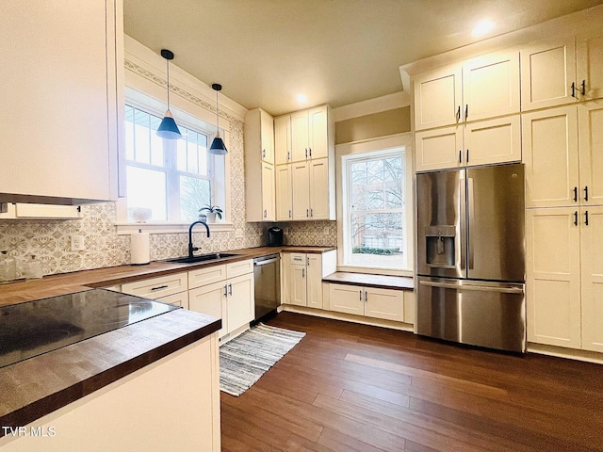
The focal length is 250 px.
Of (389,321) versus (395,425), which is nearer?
(395,425)

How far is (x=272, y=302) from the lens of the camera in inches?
129

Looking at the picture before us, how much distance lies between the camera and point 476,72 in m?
2.41

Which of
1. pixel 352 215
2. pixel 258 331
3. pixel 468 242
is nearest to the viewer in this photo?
pixel 468 242

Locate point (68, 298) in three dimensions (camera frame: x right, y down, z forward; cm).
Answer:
(-110, 34, 119)

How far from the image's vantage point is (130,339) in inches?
28.3

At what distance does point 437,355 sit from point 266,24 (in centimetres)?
323

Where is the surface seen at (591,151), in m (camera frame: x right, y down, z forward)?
(2.37, -0.61, 2.06)

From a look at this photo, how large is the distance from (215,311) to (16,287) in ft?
4.41

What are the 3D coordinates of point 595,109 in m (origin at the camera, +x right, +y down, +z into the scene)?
(2.39, -0.94, 2.05)

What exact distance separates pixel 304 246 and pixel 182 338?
3246mm

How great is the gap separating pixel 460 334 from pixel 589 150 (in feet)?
6.22

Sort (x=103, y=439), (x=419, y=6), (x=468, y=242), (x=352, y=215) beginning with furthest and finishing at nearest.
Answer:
(x=352, y=215) > (x=468, y=242) > (x=419, y=6) > (x=103, y=439)

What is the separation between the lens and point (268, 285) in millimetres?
3197

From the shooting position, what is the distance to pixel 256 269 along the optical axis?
9.80 feet

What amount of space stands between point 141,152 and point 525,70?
12.0 ft

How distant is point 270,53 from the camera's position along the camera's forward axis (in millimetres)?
2430

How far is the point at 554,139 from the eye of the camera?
2170mm

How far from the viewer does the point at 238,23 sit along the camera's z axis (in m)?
2.05

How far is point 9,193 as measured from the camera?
1.80ft

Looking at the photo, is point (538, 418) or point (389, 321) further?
point (389, 321)

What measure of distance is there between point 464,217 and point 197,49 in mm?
2970

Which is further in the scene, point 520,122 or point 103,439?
point 520,122
